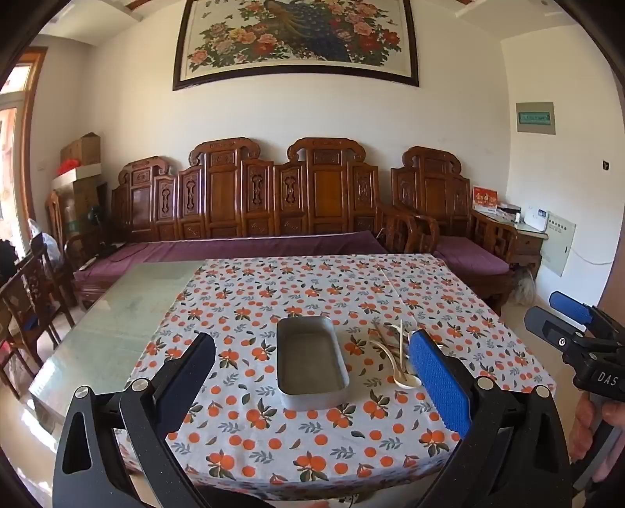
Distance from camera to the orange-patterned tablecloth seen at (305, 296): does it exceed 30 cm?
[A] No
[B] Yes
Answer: [B]
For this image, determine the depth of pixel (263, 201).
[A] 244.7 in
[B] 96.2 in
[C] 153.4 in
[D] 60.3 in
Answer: [D]
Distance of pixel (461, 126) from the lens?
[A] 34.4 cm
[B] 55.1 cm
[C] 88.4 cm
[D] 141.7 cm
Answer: [D]
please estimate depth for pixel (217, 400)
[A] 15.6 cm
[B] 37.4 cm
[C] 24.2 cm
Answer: [B]
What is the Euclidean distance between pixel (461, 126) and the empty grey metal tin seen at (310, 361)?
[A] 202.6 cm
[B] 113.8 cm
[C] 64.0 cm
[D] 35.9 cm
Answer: [A]
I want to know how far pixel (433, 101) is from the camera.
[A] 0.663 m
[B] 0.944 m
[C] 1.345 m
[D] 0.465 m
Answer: [C]
